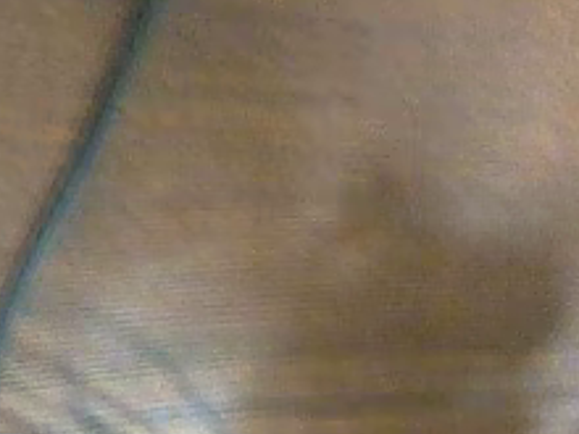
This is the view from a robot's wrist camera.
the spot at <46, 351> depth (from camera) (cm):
21
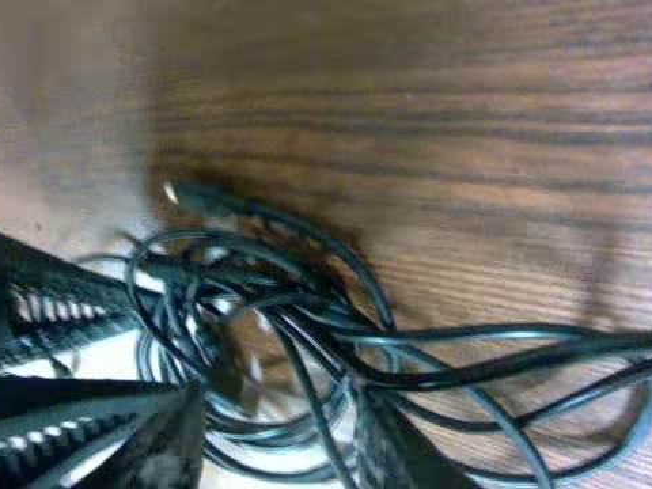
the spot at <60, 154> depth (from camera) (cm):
21
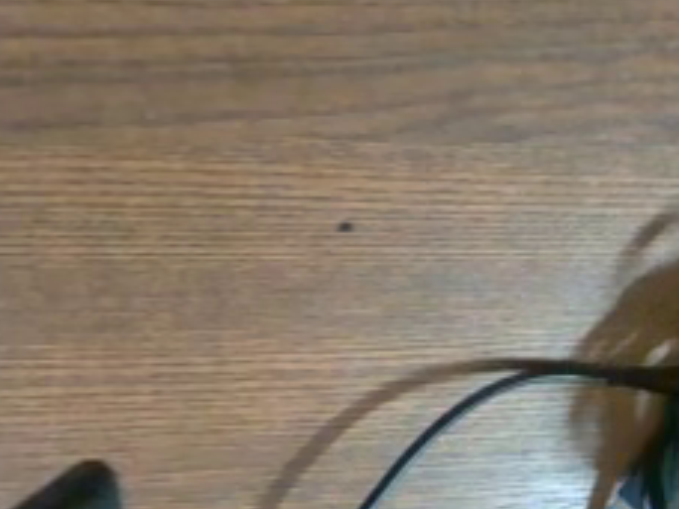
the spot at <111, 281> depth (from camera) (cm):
24
